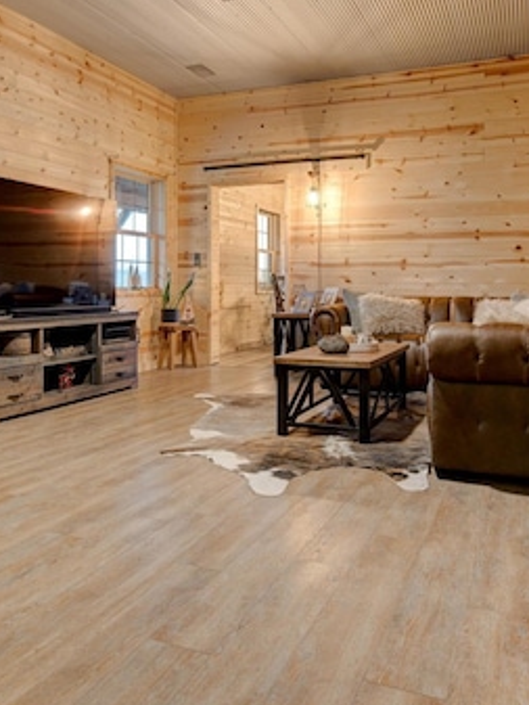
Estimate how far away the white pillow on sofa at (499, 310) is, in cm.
445.5
